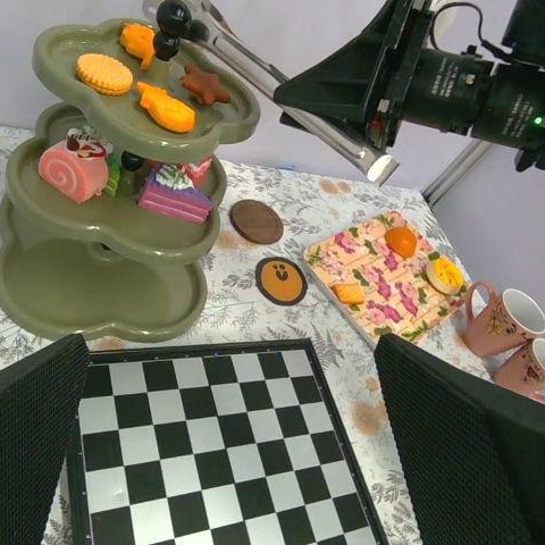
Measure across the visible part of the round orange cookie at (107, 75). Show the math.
Actual size ~ 4.9 cm
Opposite edges: (78, 59), (130, 88)
Size in pixels = sqrt((130 - 78)**2 + (88 - 59)**2) = 60 px
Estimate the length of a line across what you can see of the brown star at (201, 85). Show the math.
Actual size ~ 4.8 cm
Opposite edges: (181, 78), (230, 97)
Size in pixels = sqrt((230 - 181)**2 + (97 - 78)**2) = 53 px
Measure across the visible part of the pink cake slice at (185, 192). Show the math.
Actual size ~ 6.8 cm
Opposite edges: (145, 181), (210, 199)
Size in pixels = sqrt((210 - 145)**2 + (199 - 181)**2) = 67 px
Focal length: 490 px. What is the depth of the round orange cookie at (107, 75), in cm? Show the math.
Distance from the camera = focal length * actual size / size in pixels = 490 * 4.9 / 60 = 40.0 cm
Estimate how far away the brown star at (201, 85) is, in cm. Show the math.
Distance from the camera = focal length * actual size / size in pixels = 490 * 4.8 / 53 = 44.4 cm
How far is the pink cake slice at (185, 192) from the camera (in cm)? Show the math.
Distance from the camera = focal length * actual size / size in pixels = 490 * 6.8 / 67 = 49.7 cm
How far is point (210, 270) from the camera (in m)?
0.671
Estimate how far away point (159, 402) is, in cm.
50.6
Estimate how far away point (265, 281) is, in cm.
69.6
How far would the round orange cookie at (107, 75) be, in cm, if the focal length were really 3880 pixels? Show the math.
Distance from the camera = focal length * actual size / size in pixels = 3880 * 4.9 / 60 = 316.9 cm
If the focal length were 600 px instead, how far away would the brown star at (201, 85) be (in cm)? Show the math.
Distance from the camera = focal length * actual size / size in pixels = 600 * 4.8 / 53 = 54.3 cm
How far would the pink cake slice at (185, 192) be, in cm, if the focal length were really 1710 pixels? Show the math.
Distance from the camera = focal length * actual size / size in pixels = 1710 * 6.8 / 67 = 173.6 cm
